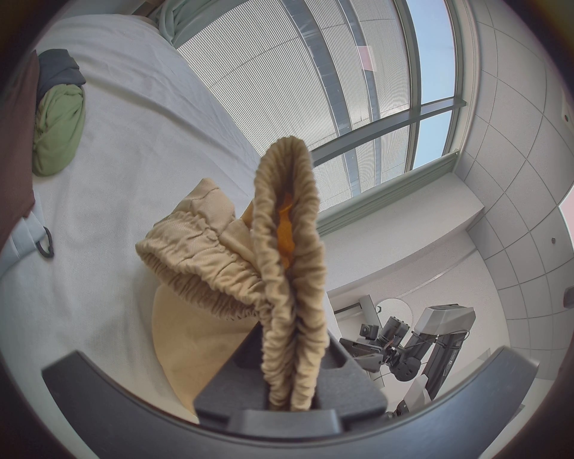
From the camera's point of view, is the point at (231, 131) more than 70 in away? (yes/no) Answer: No
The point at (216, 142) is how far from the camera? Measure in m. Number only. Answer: 0.482
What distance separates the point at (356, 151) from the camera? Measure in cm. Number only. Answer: 138.1
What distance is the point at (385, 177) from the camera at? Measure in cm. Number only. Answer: 177.2
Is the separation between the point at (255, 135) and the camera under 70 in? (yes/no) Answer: Yes
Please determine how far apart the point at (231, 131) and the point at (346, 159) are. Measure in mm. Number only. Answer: 1165
